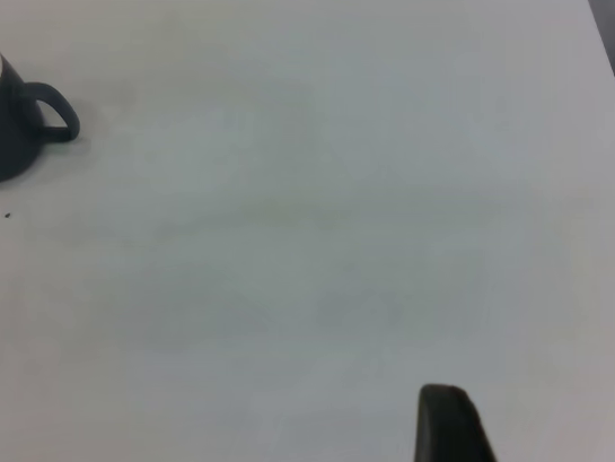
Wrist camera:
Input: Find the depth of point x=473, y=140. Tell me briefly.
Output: Depth: 591 mm.
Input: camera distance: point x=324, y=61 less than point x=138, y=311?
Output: No.
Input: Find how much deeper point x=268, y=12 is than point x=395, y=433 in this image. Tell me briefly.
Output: by 210 mm
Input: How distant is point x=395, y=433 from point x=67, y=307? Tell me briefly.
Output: Roughly 257 mm.
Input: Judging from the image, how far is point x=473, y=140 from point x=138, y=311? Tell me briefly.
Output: Roughly 311 mm in a straight line.
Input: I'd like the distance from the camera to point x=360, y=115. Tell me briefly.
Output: Maybe 607 mm.
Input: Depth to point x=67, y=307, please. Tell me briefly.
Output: It's 512 mm away.
